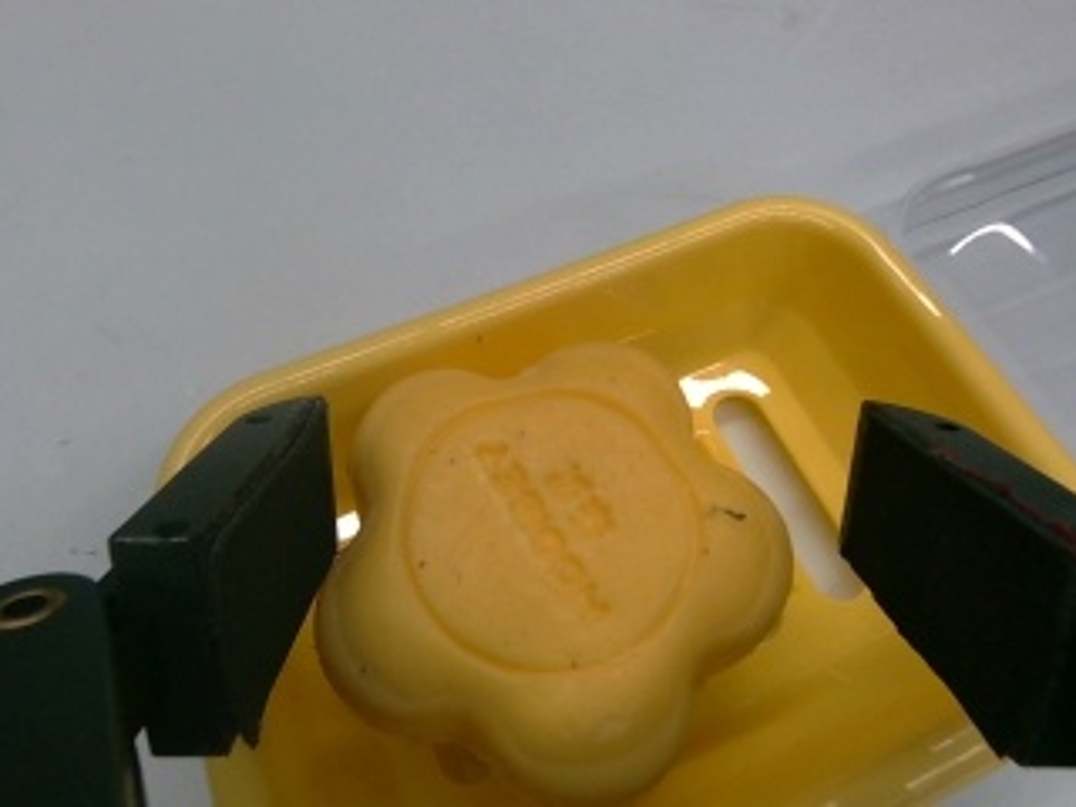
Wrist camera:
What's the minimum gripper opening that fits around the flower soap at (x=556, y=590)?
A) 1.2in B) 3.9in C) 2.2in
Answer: C)
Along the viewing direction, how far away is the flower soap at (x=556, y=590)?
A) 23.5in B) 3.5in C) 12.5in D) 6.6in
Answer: B)
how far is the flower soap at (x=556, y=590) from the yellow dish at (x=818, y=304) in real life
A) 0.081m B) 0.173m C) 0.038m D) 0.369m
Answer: A)
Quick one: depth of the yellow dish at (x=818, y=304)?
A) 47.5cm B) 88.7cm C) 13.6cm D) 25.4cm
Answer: C)
